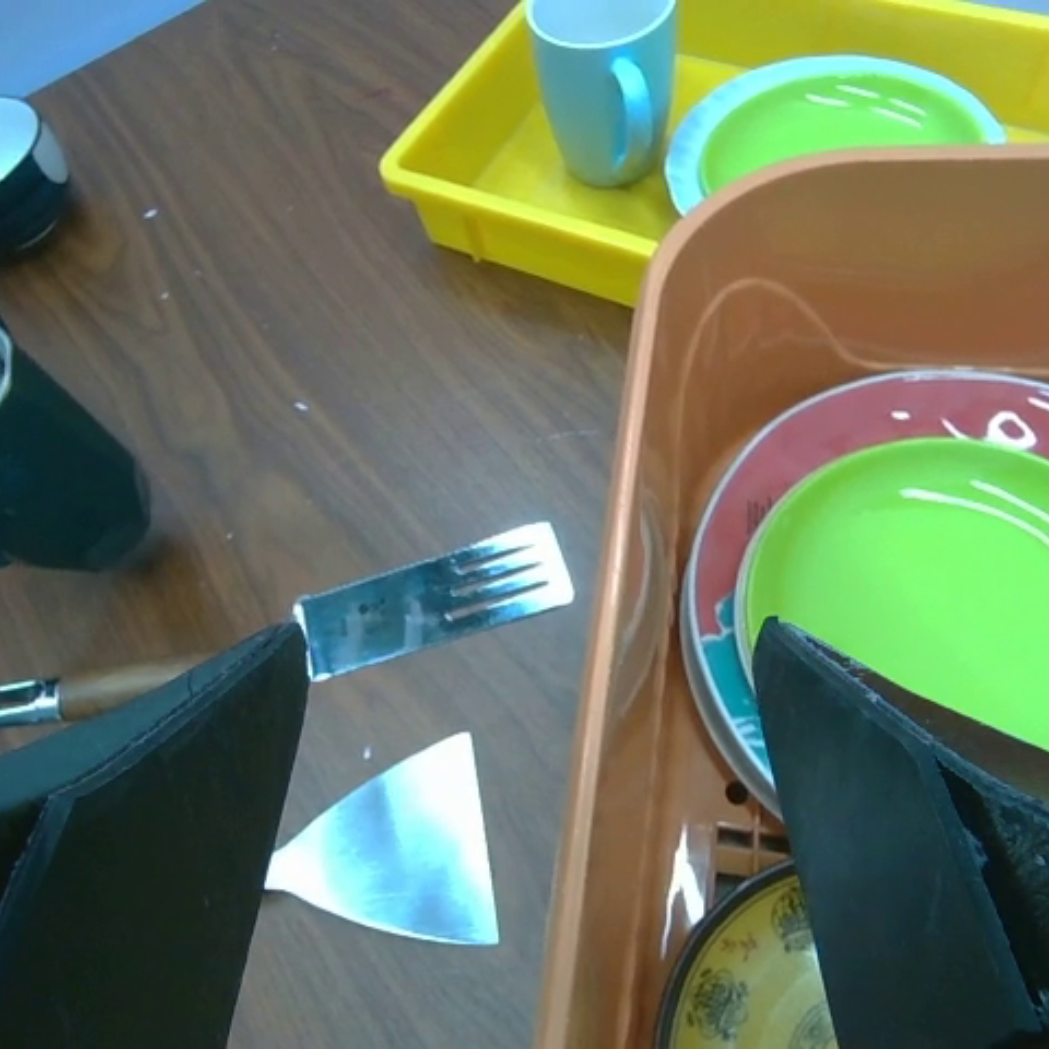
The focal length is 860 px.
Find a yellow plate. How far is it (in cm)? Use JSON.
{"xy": [744, 984], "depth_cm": 29.9}
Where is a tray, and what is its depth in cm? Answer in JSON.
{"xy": [477, 162], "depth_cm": 55.6}
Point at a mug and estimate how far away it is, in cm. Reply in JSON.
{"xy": [602, 49], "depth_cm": 44.5}
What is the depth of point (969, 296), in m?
0.335
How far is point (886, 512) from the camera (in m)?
0.343
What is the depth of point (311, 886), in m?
0.370
